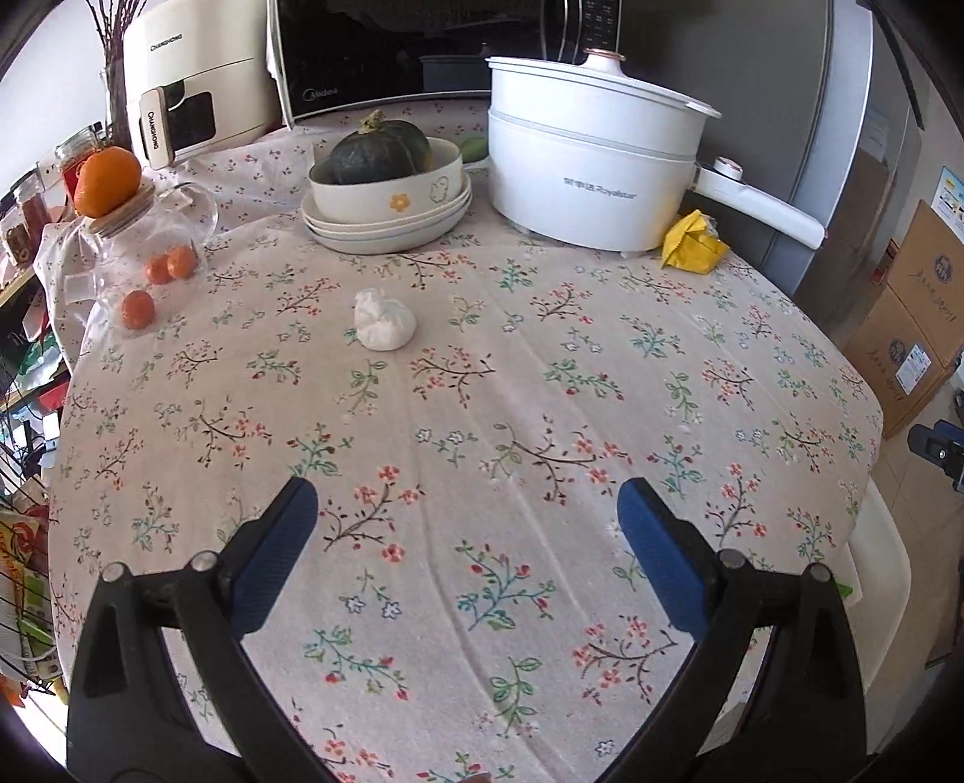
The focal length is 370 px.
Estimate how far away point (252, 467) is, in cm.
19.3
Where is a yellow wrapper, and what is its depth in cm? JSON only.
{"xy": [692, 243], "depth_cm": 30.2}
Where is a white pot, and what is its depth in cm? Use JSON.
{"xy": [591, 175], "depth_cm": 26.5}
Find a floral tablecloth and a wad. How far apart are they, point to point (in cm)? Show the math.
Floral tablecloth: at (542, 385), depth: about 23.3 cm
Wad: at (384, 318), depth: about 23.1 cm
Offset across the image: about 11.0 cm
Depth offset = 23.3 - 23.1 = 0.2 cm
Distance = sqrt(offset across the image^2 + depth offset^2) = sqrt(11.0^2 + 0.2^2) = 11.0 cm
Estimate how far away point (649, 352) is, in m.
0.254
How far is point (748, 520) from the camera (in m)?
0.166
